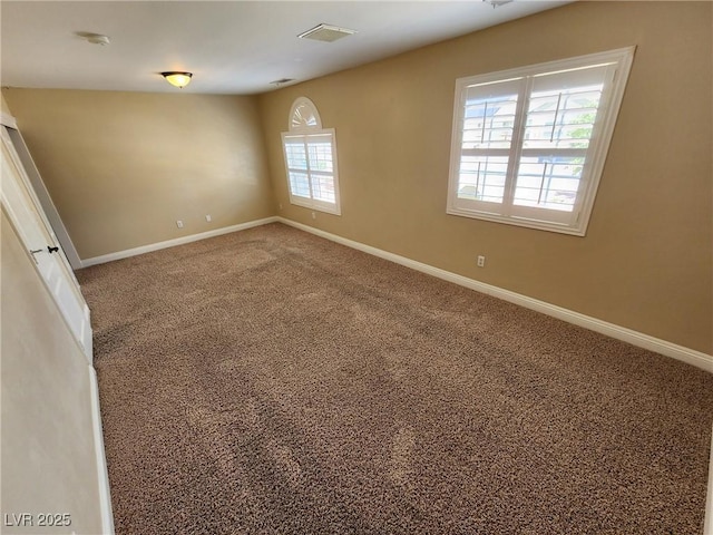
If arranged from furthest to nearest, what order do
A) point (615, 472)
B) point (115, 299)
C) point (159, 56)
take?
1. point (115, 299)
2. point (159, 56)
3. point (615, 472)

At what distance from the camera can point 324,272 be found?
3.85 metres

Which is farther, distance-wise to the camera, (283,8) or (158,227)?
(158,227)

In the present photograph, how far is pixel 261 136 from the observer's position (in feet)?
18.5

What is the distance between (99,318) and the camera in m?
3.03

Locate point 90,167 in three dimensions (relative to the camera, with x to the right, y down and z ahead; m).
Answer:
(-3.75, -1.41, 4.16)

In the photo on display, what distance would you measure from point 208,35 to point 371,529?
3.26 m

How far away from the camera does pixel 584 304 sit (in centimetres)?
252

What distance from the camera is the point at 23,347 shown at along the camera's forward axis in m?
1.19

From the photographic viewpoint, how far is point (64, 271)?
2.68m

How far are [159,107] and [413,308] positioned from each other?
4.81 meters

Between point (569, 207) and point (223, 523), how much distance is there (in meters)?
3.03

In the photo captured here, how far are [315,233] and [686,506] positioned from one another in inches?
192

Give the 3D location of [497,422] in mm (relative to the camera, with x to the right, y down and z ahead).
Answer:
(849, 936, 1772)

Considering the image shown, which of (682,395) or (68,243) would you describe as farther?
(68,243)

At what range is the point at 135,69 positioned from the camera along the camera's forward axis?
304cm

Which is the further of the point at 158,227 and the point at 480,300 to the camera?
the point at 158,227

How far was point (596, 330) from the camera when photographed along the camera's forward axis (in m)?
2.49

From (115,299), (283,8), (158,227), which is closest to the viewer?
(283,8)

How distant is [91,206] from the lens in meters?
4.28

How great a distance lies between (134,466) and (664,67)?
388 cm

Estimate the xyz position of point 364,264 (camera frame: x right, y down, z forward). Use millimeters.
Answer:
(115, -38, 4035)

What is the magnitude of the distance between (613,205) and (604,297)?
2.42 ft
